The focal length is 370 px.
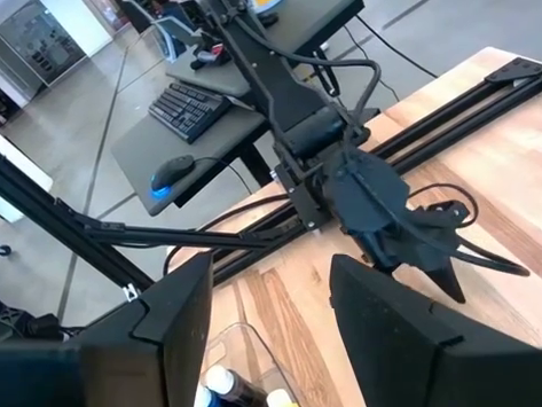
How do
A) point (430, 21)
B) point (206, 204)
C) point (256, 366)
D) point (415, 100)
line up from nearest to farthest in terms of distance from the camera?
point (256, 366), point (415, 100), point (206, 204), point (430, 21)

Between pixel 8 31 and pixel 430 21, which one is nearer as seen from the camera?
pixel 430 21

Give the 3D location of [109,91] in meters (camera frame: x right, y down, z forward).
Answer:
(-2.409, -1.674, 5.335)

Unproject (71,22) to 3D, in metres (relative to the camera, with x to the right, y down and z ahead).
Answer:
(-3.184, -2.896, 5.645)

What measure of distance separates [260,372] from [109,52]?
22.480 feet

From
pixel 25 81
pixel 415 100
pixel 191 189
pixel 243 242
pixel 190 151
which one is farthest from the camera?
pixel 25 81

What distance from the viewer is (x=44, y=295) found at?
2600 mm

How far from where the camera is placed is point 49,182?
4231 millimetres

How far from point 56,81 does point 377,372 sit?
7.34 metres

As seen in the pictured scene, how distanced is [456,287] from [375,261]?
100 mm

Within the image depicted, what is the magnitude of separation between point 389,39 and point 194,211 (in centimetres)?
179.4

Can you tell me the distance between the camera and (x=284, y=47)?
884mm

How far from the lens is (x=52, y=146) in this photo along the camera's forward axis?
193.94 inches

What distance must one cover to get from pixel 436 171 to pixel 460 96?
155 millimetres

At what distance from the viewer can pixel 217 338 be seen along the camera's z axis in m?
0.59

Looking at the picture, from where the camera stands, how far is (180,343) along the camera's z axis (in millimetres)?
70

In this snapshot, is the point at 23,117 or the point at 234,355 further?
the point at 23,117

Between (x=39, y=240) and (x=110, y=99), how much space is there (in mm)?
2587

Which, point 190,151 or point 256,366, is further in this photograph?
point 190,151

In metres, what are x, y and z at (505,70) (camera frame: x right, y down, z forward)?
(0.387, -0.220, 0.651)

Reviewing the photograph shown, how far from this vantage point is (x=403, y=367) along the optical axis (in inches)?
2.76

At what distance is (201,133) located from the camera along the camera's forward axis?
0.97m

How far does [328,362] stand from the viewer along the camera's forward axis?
1.591 feet
